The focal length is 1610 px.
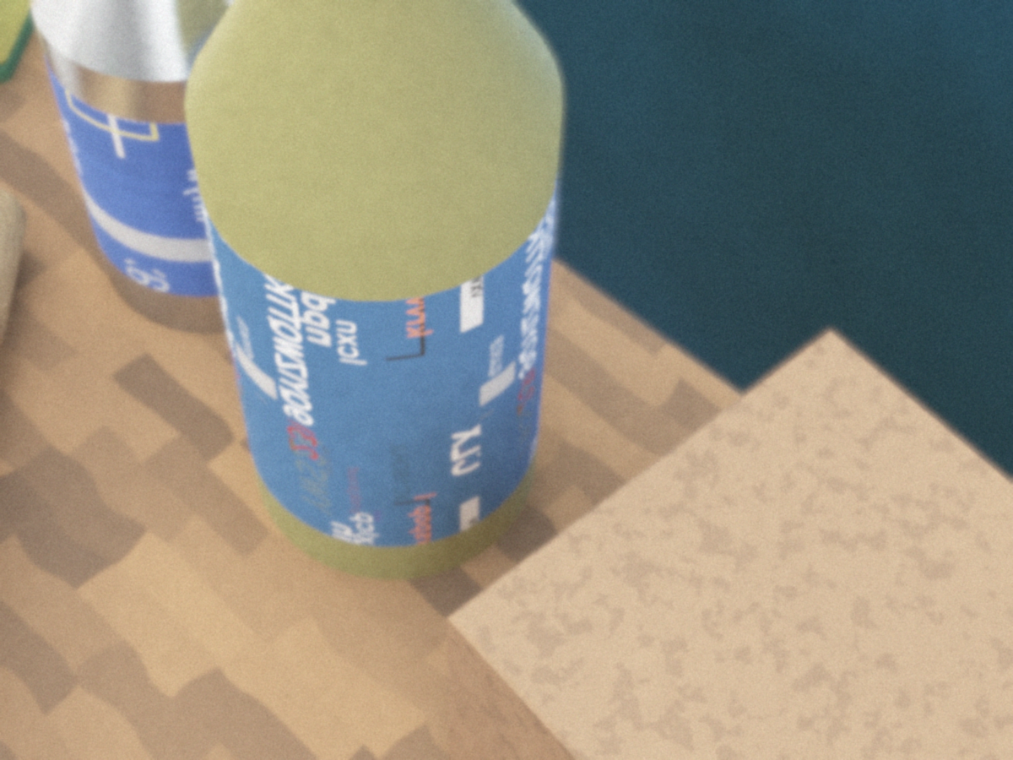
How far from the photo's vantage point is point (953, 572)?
0.900ft

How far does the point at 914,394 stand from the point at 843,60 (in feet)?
0.692

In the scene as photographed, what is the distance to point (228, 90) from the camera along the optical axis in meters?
0.259

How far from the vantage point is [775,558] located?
275 mm

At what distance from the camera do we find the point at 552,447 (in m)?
0.373

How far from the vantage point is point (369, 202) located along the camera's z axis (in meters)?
0.255

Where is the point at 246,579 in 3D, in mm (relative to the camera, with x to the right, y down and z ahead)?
(-57, 44, 352)

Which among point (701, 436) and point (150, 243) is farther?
point (150, 243)

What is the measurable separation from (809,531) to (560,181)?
74.8 cm

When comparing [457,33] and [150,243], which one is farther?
[150,243]

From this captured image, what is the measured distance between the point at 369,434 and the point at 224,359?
9.2cm

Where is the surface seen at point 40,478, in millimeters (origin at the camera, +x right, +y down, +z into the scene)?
(-106, 22, 365)

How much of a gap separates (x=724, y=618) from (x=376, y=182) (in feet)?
0.302

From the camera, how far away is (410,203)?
25.6 centimetres

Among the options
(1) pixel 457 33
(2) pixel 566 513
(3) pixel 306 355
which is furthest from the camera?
(2) pixel 566 513

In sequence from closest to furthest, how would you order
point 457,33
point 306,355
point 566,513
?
point 457,33 < point 306,355 < point 566,513

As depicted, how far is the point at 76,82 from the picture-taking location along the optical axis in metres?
0.328

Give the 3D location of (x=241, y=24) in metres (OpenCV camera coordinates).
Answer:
(-0.042, -0.057, 0.256)

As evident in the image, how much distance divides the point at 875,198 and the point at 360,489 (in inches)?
21.67

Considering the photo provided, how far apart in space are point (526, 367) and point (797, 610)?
0.075 meters

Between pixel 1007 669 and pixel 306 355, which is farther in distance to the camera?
pixel 306 355

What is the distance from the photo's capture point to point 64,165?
419mm

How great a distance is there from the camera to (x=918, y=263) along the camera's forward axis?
0.822 meters
